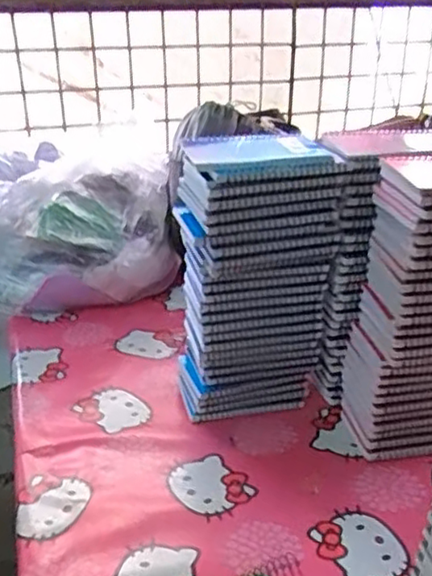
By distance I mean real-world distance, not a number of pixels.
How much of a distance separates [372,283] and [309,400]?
0.166m

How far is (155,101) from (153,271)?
2.558 ft

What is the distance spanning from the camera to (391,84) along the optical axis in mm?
1333

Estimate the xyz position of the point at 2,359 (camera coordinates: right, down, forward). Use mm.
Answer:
(-348, 118, 1054)

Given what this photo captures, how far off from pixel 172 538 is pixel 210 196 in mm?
306

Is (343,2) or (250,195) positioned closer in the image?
(250,195)

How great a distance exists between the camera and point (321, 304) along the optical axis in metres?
0.683

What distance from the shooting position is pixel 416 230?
543 mm

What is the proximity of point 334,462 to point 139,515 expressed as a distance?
0.208 metres

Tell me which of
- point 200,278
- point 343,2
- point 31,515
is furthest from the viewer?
point 343,2

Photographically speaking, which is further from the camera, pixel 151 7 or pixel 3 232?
pixel 151 7

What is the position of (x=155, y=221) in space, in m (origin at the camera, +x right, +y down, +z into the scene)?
(-0.087, -0.095, 0.942)

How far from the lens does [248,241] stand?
2.030 ft

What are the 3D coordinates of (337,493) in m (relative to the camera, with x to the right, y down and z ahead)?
(0.117, 0.199, 0.606)

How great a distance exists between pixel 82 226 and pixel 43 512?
42.5 cm

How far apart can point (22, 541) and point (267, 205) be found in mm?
373

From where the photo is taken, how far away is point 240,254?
0.621 metres

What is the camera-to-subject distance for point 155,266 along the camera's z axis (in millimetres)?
933

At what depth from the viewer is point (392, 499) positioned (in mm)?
597

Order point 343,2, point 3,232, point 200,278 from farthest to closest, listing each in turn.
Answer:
1. point 343,2
2. point 3,232
3. point 200,278

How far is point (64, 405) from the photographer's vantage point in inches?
28.73

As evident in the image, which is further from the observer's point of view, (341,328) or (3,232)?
(3,232)

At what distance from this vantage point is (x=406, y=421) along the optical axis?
0.640 meters
